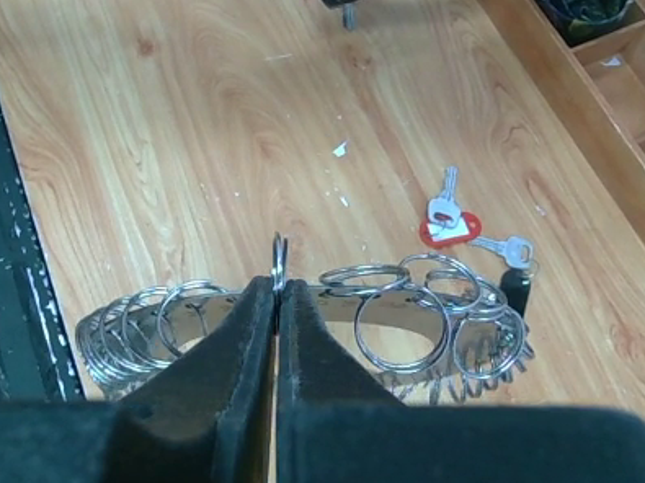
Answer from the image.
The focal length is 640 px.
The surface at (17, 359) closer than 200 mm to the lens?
No.
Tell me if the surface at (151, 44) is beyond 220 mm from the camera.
Yes.
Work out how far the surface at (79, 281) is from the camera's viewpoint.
428 mm.
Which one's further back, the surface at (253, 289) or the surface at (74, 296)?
The surface at (74, 296).
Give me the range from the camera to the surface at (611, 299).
475 mm.
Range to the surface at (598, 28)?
478 mm.
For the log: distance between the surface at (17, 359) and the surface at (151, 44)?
254 mm.
